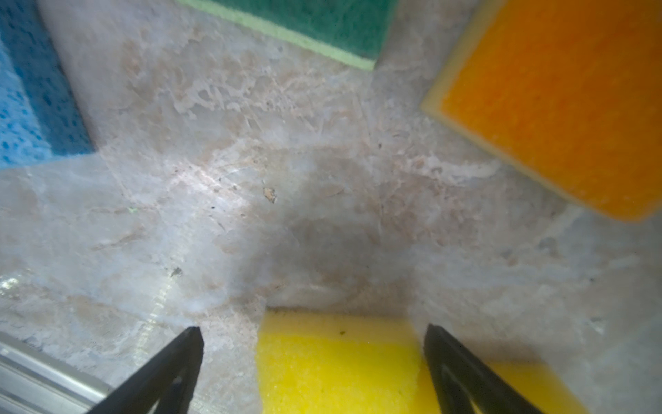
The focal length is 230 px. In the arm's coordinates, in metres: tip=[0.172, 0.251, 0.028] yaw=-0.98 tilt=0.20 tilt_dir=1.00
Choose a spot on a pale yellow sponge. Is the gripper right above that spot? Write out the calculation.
Pale yellow sponge: pixel (339, 364)
Spot straight below the gripper: (311, 330)
Error right in the image ≈ 0.012 m
Error up in the image ≈ -0.012 m
Image right, in the arm's axes = (cos(yaw), sin(yaw)) = (cos(-0.98), sin(-0.98)) = (0.557, -0.830)
Image up, in the arm's axes = (-sin(yaw), cos(yaw)) = (0.830, 0.557)
Move = error right * image right + error up * image up = 0.012 * (0.557, -0.830) + (-0.012) * (0.830, 0.557) = (-0.003, -0.017) m
Goal = tip + move = (0.172, 0.251) + (-0.003, -0.017) = (0.169, 0.234) m
Distance to move = sqrt((-0.003)^2 + (-0.017)^2) = 0.017 m
Lined up (within 0.02 m)? 0.017 < 0.02, so yes
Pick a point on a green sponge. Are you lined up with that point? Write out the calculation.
Green sponge: pixel (341, 29)
Spot straight below the gripper: (311, 330)
Error right in the image ≈ 0.010 m
Error up in the image ≈ 0.101 m
Image right, in the arm's axes = (cos(yaw), sin(yaw)) = (cos(-0.98), sin(-0.98)) = (0.557, -0.830)
Image up, in the arm's axes = (-sin(yaw), cos(yaw)) = (0.830, 0.557)
Move = error right * image right + error up * image up = 0.010 * (0.557, -0.830) + 0.101 * (0.830, 0.557) = (0.089, 0.048) m
Goal = tip + move = (0.172, 0.251) + (0.089, 0.048) = (0.261, 0.299) m
Distance to move = sqrt(0.089^2 + 0.048^2) = 0.101 m
Lined up (within 0.02 m)? 0.101 >= 0.02, so no
